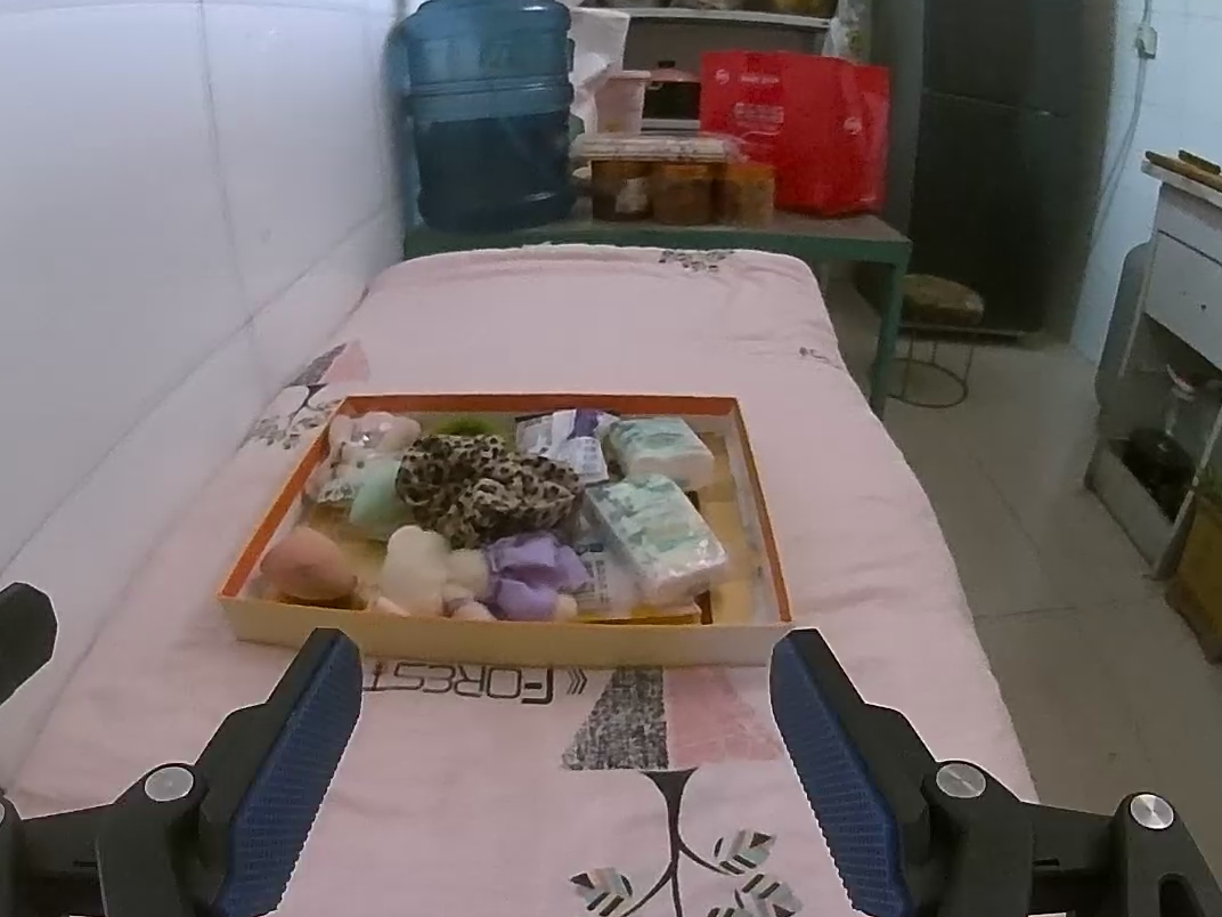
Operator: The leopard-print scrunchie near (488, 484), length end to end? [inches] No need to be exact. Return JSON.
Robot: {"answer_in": 4}
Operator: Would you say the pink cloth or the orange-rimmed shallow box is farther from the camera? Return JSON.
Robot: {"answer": "orange-rimmed shallow box"}
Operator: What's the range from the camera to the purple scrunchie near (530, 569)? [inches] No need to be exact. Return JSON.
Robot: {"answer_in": 14}
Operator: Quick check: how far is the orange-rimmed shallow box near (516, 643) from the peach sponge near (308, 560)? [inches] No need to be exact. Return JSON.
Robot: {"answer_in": 5}
